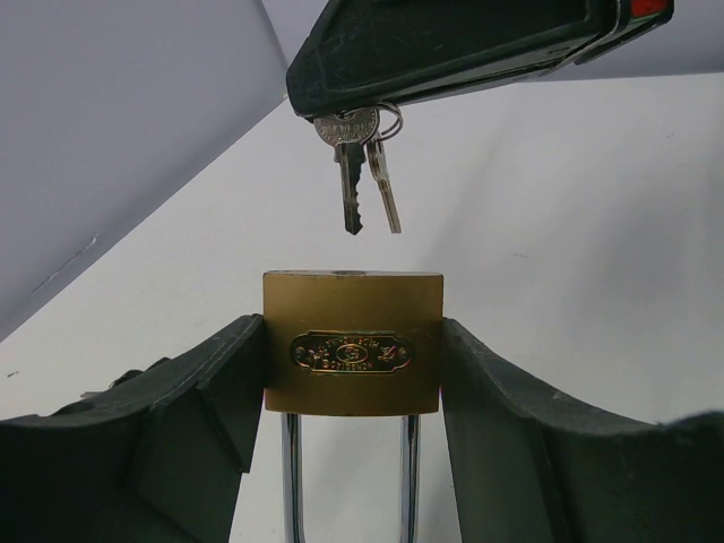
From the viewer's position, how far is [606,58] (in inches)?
21.23

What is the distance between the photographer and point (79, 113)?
1.782ft

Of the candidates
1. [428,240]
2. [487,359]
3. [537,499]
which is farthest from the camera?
[428,240]

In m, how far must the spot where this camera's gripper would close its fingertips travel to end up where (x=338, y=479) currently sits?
0.160

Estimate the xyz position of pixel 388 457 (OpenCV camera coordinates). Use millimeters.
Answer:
(13, 111, 268)

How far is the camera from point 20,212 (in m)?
0.513

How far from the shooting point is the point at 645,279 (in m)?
0.302

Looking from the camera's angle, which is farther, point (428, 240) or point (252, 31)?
point (252, 31)

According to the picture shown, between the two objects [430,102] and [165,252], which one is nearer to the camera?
[165,252]

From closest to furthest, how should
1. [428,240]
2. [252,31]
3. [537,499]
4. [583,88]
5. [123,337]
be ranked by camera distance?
[537,499], [428,240], [123,337], [583,88], [252,31]

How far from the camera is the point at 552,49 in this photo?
0.360 ft

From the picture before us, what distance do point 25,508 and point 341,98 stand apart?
0.109 meters

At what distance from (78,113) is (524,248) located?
0.548 meters

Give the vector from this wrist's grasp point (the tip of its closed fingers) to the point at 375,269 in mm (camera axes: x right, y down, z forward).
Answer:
(12, -21, 239)

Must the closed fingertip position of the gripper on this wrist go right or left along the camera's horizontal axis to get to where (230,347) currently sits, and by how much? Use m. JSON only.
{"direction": "left", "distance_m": 0.030}

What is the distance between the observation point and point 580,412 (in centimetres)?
7.3

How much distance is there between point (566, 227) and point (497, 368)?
29.7cm

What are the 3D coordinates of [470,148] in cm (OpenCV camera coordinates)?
(11.2, -13.8, 47.9)

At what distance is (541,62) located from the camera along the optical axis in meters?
0.121

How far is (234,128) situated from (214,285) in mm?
401

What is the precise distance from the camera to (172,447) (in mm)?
75

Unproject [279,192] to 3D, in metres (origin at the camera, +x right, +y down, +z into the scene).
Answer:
(-0.104, -0.100, 0.532)

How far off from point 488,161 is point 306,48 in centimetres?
36.5

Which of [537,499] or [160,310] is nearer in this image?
[537,499]

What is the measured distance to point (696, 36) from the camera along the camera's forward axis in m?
0.484

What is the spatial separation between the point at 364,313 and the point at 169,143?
0.628 metres

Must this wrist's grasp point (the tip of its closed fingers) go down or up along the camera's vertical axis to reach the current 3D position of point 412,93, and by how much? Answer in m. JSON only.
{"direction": "up", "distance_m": 0.068}
